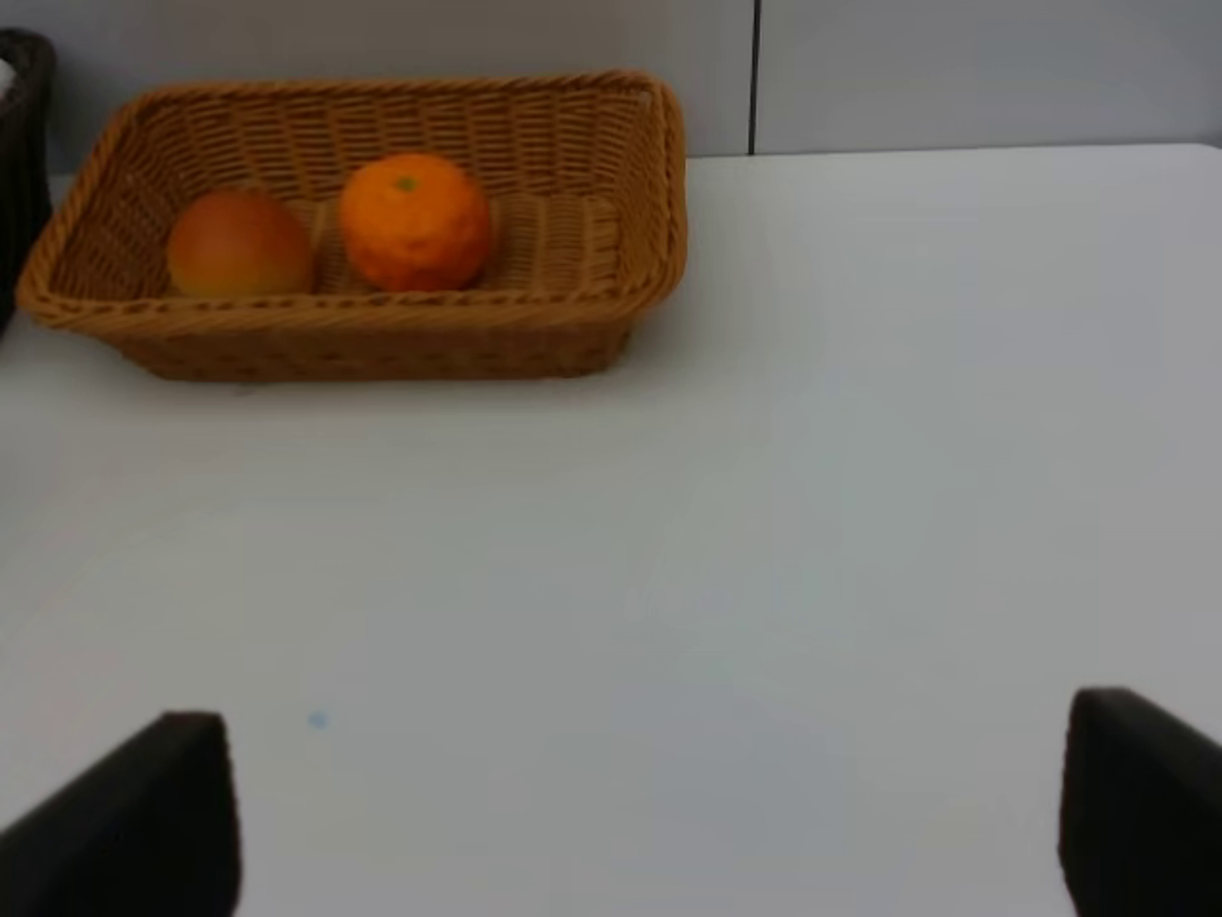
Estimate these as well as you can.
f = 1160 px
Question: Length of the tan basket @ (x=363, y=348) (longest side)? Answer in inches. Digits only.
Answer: 12.0

